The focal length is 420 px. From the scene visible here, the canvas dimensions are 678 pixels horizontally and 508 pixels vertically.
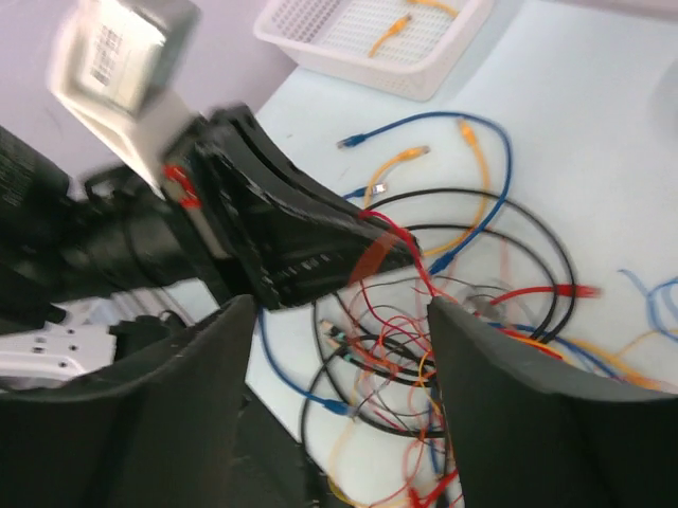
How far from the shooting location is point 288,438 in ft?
1.620

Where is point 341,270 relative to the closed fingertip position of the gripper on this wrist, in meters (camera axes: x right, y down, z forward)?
(0.000, -0.009, 0.073)

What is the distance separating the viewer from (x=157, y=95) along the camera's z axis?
0.558 ft

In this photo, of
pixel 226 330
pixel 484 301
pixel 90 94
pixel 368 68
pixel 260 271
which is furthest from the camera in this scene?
pixel 368 68

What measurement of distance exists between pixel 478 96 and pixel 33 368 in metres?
0.628

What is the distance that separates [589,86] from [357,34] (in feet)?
1.281

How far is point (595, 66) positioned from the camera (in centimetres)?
53.7

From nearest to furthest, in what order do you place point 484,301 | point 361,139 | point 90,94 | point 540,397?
point 540,397 < point 90,94 < point 484,301 < point 361,139

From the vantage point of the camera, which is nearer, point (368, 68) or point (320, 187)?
point (320, 187)

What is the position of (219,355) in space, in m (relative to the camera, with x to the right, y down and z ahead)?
(-0.032, 0.025, 0.106)

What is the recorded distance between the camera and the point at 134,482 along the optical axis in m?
0.067

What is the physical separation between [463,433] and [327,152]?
1.919 feet

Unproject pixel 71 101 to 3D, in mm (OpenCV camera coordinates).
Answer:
(-100, -57, 150)

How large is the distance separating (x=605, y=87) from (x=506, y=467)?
0.594m

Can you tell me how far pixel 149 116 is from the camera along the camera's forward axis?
168 mm

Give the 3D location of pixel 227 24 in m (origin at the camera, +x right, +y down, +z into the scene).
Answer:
(-0.193, -0.384, 0.681)

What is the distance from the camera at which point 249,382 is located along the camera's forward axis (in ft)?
1.793

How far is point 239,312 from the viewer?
0.415 feet

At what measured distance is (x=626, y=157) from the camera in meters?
0.476

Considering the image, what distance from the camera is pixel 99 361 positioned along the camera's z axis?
0.433m

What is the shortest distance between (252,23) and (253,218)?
2.133ft

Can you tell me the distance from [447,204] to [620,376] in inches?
10.49

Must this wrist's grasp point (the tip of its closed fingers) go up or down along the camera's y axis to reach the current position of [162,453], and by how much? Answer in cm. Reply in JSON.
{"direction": "down", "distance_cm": 1.9}

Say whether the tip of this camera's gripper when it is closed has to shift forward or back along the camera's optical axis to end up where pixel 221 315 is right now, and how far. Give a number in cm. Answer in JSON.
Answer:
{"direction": "back", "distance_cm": 3.2}

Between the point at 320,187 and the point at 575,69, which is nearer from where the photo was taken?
the point at 320,187

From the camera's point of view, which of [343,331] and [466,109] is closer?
[343,331]

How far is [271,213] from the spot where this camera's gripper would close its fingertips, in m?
0.068
